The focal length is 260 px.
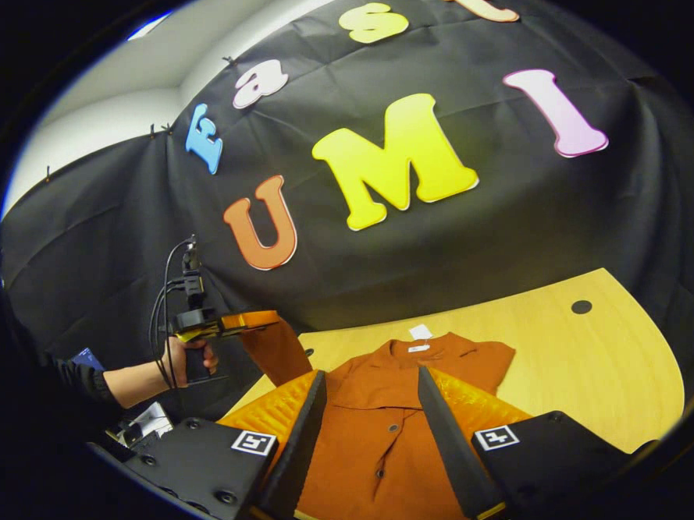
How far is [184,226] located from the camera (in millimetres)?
929

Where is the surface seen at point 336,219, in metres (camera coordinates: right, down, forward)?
(-0.032, -0.129, 0.697)

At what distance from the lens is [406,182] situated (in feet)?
1.895

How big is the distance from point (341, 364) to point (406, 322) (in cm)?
24.8

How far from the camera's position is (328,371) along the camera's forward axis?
0.664 metres

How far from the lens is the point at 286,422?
87mm

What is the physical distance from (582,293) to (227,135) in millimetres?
1225

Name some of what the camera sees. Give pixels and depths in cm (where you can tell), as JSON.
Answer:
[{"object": "wooden table", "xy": [610, 362]}, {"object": "bluish screen", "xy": [87, 359]}, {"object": "rust-orange button-front shirt", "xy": [375, 440], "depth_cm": 34.8}]

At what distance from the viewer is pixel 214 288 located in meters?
1.002

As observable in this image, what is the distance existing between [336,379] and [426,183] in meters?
0.620

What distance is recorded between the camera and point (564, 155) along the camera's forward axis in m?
0.373

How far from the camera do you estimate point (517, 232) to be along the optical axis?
0.509m

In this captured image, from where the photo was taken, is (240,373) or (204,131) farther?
(240,373)

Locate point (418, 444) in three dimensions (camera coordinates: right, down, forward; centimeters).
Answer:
(11.2, 35.3, 30.0)

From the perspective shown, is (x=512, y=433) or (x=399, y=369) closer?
(x=512, y=433)

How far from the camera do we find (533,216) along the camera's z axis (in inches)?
18.60

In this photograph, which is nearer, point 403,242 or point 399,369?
point 399,369

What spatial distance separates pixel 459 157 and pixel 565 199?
294mm
